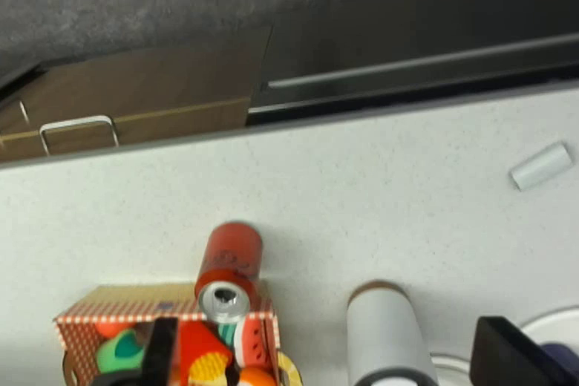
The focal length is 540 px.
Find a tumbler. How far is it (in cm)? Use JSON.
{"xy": [388, 342], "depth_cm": 56.1}
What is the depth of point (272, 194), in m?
0.624
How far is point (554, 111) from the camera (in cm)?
53.0
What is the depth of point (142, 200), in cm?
65.3
